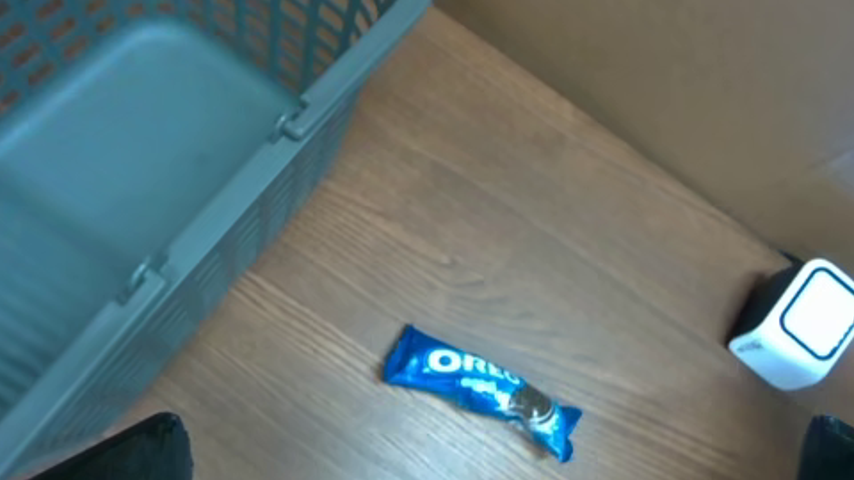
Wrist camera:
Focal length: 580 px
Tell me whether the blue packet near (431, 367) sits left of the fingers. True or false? true
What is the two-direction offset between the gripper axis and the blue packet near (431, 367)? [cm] left by 5.0 / down by 25.2
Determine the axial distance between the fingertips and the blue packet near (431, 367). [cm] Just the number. 34.4
